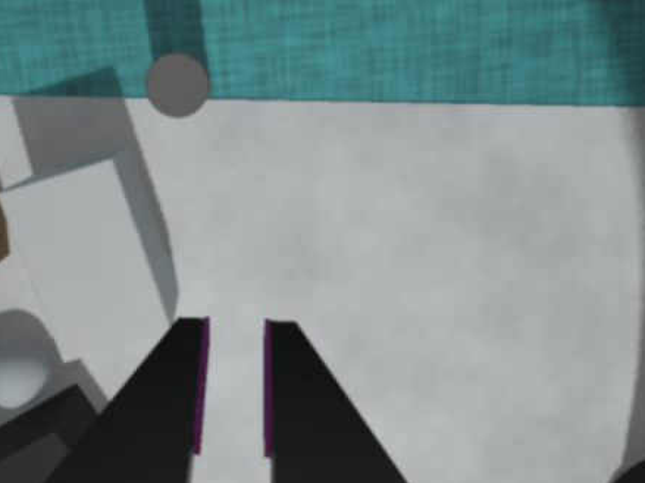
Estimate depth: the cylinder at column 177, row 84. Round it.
about 26 cm
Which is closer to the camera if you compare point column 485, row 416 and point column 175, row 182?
point column 175, row 182
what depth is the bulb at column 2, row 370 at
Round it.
about 31 cm
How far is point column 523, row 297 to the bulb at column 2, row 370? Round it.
about 29 cm
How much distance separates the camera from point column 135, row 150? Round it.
about 32 cm
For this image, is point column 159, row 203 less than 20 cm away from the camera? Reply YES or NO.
NO
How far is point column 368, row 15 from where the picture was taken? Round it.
about 33 cm
